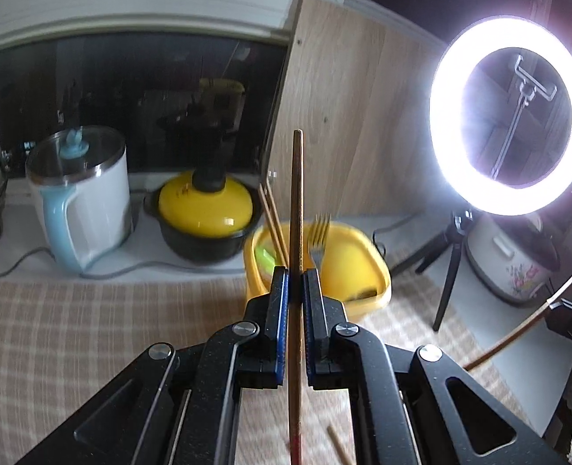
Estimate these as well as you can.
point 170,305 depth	337 millimetres
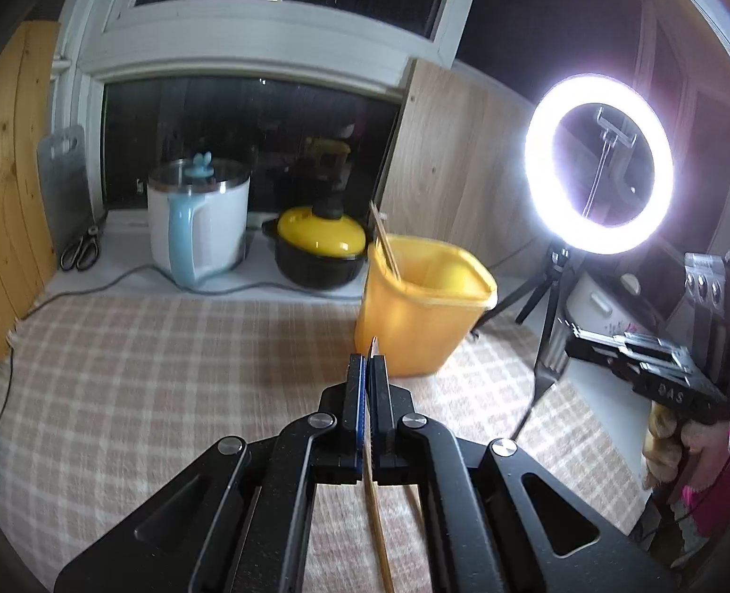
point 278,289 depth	434 millimetres
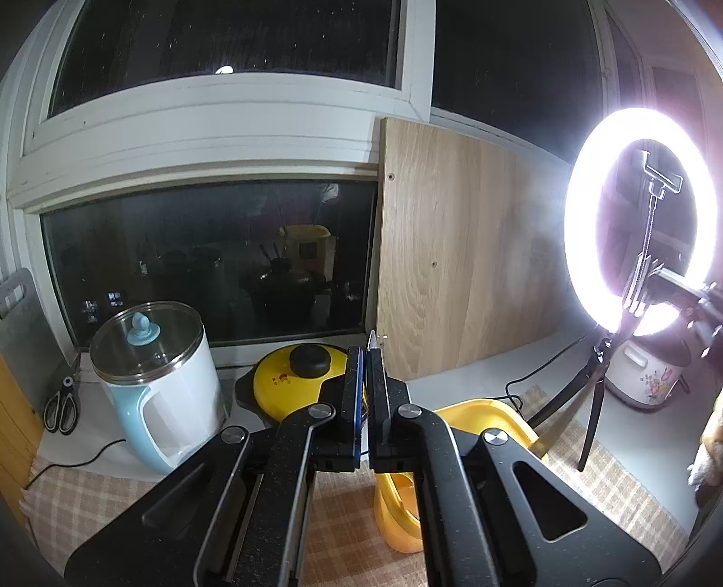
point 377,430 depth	72 millimetres
